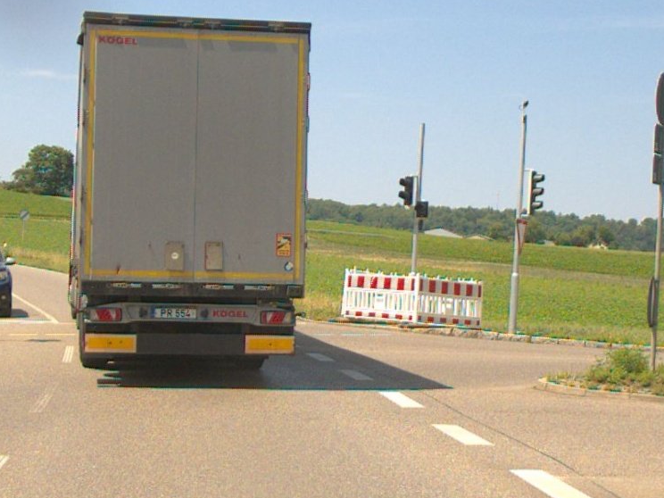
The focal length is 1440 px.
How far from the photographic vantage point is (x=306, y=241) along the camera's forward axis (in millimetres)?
15838

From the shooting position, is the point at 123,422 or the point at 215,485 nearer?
the point at 215,485

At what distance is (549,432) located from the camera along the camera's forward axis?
1313 centimetres

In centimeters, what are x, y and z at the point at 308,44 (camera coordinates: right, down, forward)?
(-26, -215, 1585)

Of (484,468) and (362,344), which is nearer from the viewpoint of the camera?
(484,468)

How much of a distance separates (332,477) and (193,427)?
300cm

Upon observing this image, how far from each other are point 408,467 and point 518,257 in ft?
63.1

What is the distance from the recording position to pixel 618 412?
1494cm

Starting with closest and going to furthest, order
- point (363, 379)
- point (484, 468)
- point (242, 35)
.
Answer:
point (484, 468)
point (242, 35)
point (363, 379)

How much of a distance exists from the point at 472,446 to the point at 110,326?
5.19 m

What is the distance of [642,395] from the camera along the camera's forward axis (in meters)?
16.3

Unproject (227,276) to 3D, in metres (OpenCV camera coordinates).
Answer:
(-1.15, 0.28, 15.74)

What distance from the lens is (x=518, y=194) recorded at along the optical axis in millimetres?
29631

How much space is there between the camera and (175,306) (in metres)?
19.1

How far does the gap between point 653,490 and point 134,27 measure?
320 inches

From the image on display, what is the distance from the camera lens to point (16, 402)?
47.6 feet

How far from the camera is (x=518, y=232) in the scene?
2913 cm

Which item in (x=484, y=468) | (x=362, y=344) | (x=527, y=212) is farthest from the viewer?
(x=527, y=212)

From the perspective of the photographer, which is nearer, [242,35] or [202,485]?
[202,485]

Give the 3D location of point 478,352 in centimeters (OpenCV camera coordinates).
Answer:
(245, 165, 2414)

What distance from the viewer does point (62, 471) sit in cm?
1003

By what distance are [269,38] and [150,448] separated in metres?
5.77

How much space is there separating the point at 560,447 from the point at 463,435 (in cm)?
97
